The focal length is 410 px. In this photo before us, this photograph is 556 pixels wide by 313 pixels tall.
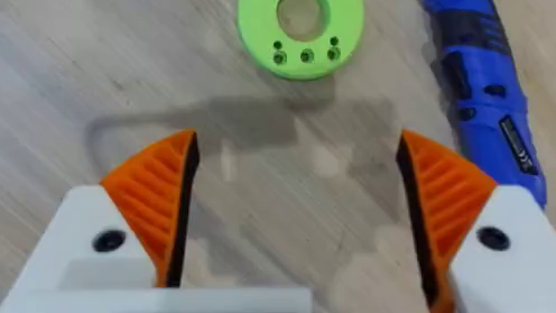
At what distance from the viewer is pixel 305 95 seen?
0.22m

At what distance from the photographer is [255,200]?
0.22 meters

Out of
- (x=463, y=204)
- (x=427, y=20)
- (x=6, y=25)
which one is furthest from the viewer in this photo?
(x=427, y=20)

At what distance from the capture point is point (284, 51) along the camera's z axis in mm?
205

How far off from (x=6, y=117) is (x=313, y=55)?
152 millimetres

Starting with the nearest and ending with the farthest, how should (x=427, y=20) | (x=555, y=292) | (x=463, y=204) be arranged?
(x=555, y=292) → (x=463, y=204) → (x=427, y=20)

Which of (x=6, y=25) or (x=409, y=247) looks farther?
(x=409, y=247)

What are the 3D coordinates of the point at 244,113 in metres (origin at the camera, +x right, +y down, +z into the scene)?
(-0.017, -0.023, 0.216)

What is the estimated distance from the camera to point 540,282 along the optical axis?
10.3 cm

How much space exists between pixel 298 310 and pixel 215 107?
0.14 meters

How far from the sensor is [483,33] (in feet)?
0.68

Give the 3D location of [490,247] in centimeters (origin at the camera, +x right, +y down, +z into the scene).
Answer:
(6.0, 2.6, 11.6)

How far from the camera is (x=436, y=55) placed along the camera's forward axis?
0.746ft

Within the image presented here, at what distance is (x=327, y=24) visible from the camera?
0.21m

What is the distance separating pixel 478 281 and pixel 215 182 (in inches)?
5.61

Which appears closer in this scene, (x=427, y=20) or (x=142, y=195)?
(x=142, y=195)

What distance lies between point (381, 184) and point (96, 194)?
0.15 meters

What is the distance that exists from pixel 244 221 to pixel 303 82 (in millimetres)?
81

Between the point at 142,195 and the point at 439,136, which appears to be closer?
the point at 142,195

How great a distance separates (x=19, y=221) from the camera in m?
0.21

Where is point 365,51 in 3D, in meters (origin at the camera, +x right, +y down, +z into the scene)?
(0.048, -0.058, 0.221)

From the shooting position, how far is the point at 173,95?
209 mm

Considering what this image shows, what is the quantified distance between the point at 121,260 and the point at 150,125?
11.0 centimetres
